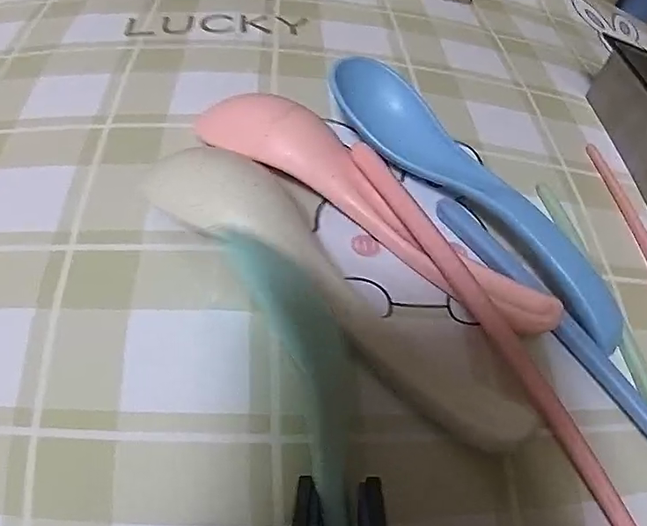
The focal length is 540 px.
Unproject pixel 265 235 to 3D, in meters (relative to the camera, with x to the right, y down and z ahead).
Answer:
(-0.017, -0.008, 0.162)

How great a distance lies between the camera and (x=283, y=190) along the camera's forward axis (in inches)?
6.91

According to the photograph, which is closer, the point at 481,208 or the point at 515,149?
the point at 481,208

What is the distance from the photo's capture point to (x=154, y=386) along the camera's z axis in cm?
13.8

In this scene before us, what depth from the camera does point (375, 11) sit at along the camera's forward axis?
290 mm

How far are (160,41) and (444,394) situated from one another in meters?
0.205

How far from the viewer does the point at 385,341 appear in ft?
0.504

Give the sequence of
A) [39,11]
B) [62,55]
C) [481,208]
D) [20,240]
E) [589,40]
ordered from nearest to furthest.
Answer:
[20,240] < [481,208] < [62,55] < [39,11] < [589,40]

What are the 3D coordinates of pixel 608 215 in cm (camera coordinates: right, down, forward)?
(12.5, -2.5, 21.7)

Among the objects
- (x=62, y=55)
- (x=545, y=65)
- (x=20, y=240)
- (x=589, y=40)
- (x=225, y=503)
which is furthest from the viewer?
(x=589, y=40)

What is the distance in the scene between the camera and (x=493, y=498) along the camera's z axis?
0.133 metres

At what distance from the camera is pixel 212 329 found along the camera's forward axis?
0.495 ft

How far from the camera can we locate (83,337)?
14.3 cm

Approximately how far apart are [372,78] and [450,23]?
0.129m

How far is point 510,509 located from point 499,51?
0.254 metres

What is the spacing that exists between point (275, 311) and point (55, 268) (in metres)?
0.071

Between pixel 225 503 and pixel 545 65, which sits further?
pixel 545 65

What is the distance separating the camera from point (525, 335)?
0.526 feet

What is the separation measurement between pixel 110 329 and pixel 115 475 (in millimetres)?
43

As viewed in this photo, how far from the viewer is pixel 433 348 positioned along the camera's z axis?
159mm

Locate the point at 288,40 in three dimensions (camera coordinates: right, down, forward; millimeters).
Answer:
(-18, -111, 253)

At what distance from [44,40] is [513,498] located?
0.283m

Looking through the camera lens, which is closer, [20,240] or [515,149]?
[20,240]
